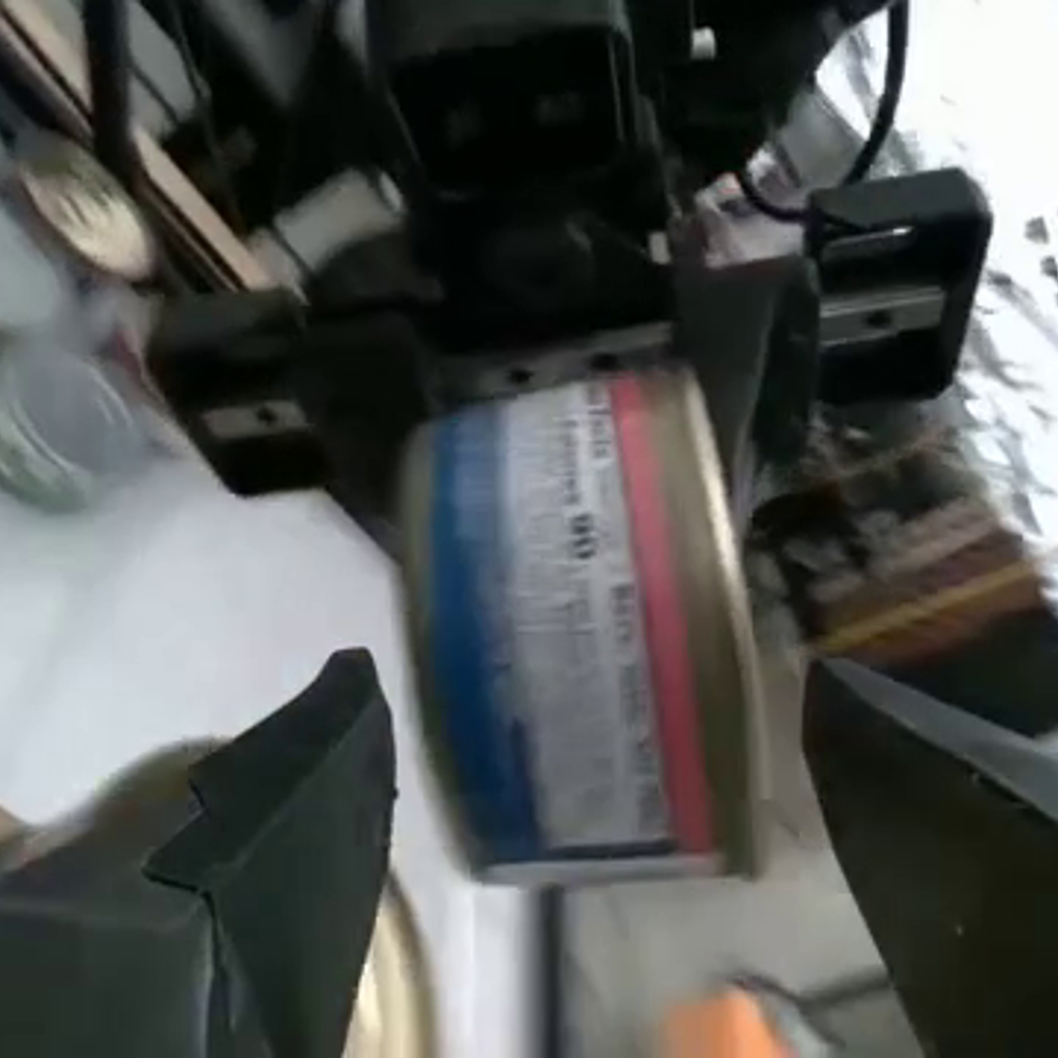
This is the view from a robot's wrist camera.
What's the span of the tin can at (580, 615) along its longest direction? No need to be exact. 7 centimetres.
